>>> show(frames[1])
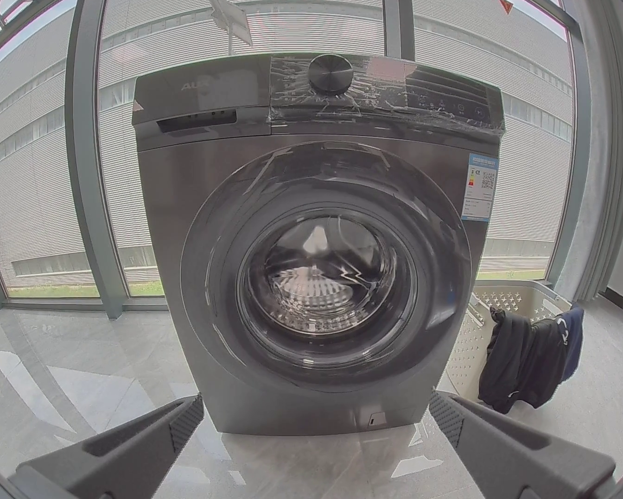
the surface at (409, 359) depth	461 millimetres
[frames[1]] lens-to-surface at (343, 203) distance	354 millimetres
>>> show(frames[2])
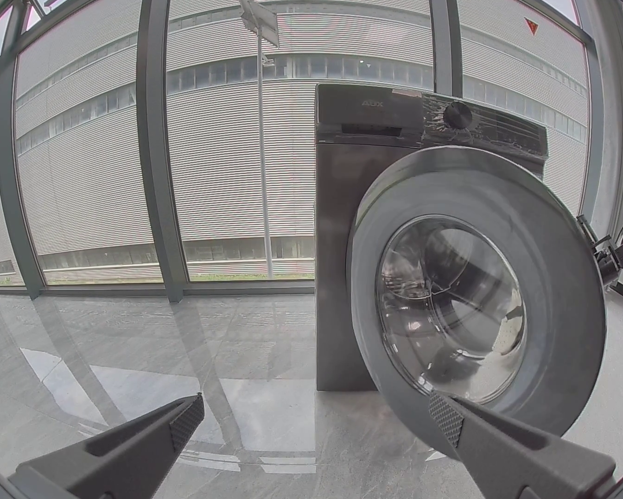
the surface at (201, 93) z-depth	1064 millimetres
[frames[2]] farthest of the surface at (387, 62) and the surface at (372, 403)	The surface at (387, 62)
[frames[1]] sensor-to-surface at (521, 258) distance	1349 millimetres
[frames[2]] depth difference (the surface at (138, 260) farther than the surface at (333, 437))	760 millimetres
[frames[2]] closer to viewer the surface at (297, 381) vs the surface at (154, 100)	The surface at (297, 381)
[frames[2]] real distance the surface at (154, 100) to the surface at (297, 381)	1429 millimetres
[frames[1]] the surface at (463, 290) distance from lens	404 millimetres
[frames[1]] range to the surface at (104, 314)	1104 millimetres
